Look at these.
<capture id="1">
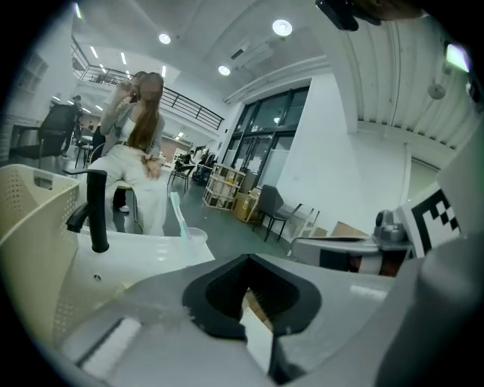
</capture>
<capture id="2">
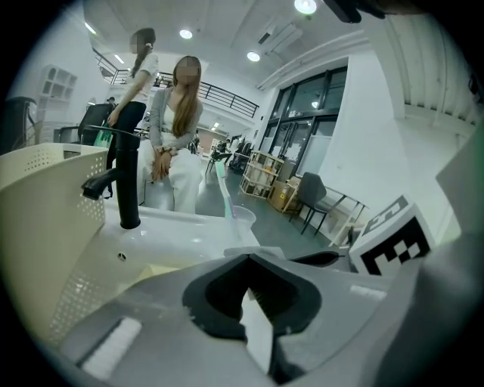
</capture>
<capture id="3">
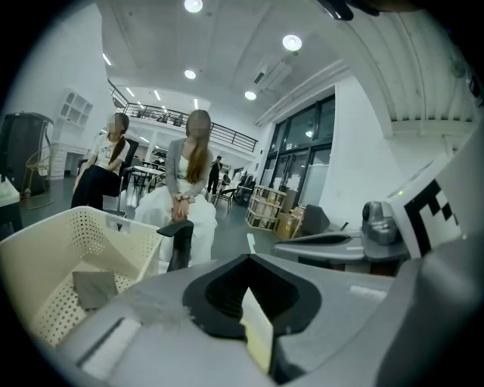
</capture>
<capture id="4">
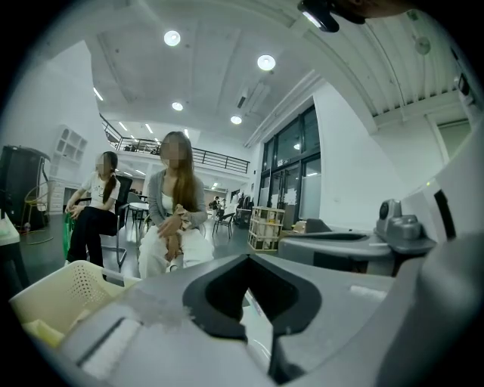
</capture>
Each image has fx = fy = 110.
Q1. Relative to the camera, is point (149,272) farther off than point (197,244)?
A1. No

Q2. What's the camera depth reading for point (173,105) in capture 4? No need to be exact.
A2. About 3.62 m

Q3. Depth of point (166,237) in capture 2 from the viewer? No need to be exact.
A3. About 0.20 m

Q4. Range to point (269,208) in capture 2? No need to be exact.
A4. About 2.02 m

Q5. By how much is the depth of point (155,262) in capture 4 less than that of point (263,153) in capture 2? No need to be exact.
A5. 1.53 m

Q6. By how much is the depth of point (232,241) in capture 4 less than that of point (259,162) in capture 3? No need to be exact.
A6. 2.46 m

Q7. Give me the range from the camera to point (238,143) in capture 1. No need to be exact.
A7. About 4.22 m

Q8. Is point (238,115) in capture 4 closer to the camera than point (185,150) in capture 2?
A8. No

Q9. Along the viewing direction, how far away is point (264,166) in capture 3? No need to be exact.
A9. About 5.05 m

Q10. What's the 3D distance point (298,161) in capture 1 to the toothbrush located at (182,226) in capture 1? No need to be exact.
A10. About 2.47 m

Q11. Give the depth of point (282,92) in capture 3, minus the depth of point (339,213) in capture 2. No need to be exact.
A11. 1.99 m

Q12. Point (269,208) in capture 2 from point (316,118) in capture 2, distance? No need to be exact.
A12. About 2.75 m

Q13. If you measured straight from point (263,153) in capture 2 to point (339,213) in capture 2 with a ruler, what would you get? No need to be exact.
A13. About 1.68 m

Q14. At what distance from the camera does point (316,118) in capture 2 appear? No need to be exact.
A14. About 2.39 m

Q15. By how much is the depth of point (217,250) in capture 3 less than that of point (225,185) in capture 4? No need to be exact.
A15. 4.62 m

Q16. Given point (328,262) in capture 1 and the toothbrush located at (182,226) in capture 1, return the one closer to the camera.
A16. Point (328,262) in capture 1

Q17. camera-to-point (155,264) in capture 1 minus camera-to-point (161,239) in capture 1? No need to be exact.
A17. About -0.07 m

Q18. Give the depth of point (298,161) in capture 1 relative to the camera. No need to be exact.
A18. About 2.22 m

